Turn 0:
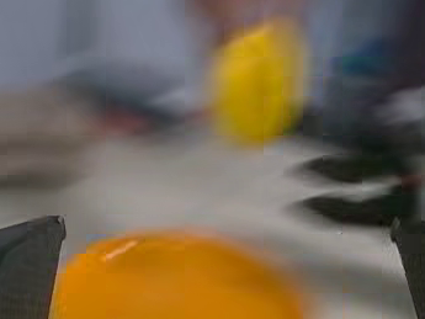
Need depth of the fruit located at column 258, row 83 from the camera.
36.6 centimeters.

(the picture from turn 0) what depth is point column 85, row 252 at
38.4 centimeters.

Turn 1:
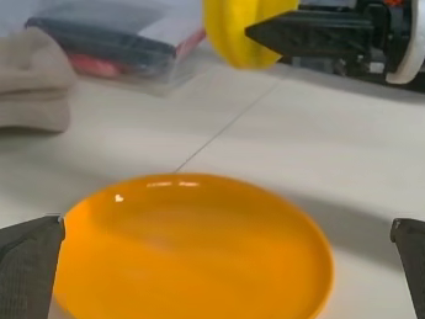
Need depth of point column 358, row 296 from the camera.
32.9 centimeters.

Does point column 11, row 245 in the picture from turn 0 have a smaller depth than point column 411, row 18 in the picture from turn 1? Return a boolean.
True

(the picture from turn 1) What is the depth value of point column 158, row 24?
69.3 centimeters.

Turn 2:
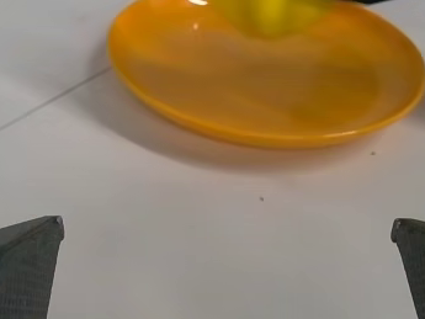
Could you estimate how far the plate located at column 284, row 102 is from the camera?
29.0 centimeters.

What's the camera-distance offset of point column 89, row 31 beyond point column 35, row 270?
26.4 centimeters.

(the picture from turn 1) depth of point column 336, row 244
38.0 centimeters.

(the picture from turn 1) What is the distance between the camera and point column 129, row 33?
64.3 centimeters.

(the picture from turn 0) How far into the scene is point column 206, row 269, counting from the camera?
41.1 centimeters.

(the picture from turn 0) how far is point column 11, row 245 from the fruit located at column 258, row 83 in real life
30.7 centimeters.

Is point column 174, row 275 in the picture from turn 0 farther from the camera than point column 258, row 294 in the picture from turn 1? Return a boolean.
True

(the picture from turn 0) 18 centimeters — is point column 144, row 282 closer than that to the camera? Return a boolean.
False

